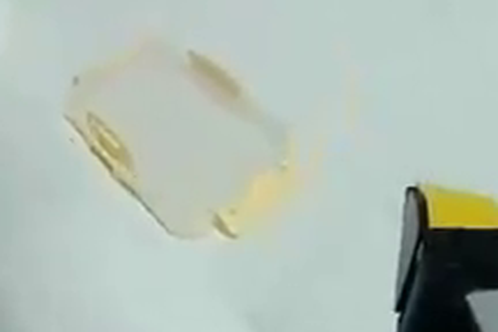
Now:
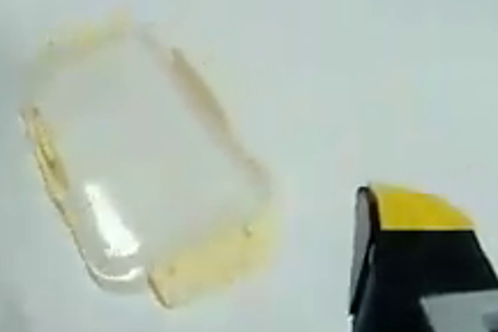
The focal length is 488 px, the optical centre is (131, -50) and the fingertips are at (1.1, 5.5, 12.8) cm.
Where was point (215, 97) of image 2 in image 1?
[230, 78]
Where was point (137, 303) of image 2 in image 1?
[206, 241]
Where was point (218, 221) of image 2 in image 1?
[256, 169]
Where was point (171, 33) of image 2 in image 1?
[184, 40]
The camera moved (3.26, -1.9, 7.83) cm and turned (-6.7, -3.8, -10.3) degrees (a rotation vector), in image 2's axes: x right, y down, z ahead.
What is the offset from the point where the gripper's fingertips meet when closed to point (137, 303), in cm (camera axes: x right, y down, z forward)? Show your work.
Same point in image 1: (206, 241)
Lens distortion: too large to triangulate
Depth ≈ 18.8 cm
Right of the camera ≈ 0.3 cm
Down from the camera ≈ 16.8 cm
Offset = (right, down, depth) − fingertips = (0.3, 16.8, 18.8) − (1.1, 5.5, 12.8) = (-0.8, 11.3, 6.0) cm
Between the fingers? no
